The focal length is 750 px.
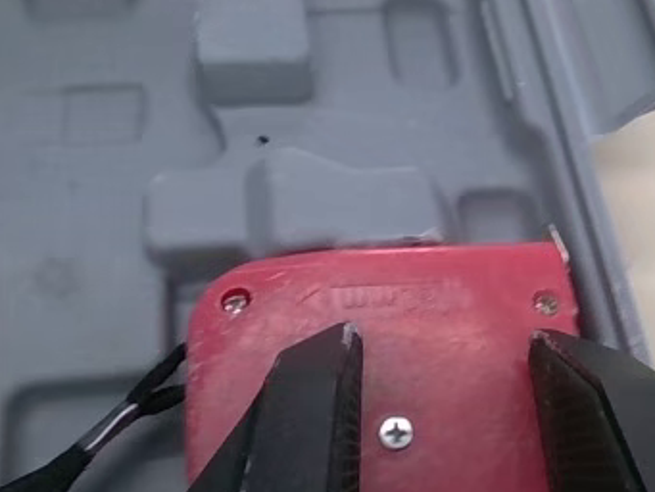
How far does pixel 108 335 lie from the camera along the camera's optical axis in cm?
11.9

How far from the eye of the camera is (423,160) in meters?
0.139

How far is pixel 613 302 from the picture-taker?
0.114 metres

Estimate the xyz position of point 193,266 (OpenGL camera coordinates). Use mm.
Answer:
(-22, -4, -124)

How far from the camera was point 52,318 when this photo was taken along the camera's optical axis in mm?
120

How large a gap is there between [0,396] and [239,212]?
0.149 ft

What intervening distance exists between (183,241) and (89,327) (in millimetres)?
20

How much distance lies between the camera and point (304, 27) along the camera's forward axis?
0.145 metres

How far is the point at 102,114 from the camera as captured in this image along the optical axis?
143 mm

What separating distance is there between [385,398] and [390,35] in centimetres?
8.4

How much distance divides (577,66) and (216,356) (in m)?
0.083

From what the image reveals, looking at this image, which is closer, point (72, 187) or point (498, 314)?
point (498, 314)

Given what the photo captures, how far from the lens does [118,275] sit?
0.124 m

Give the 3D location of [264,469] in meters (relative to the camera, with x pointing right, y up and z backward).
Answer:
(-0.006, -0.020, -0.068)

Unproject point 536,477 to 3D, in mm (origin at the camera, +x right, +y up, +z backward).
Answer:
(27, -30, -94)

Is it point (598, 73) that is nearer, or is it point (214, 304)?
point (214, 304)

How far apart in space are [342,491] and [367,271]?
45 mm

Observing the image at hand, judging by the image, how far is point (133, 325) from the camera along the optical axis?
0.394 feet

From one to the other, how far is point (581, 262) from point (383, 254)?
35mm

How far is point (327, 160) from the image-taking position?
0.137 meters

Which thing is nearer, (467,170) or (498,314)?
(498,314)
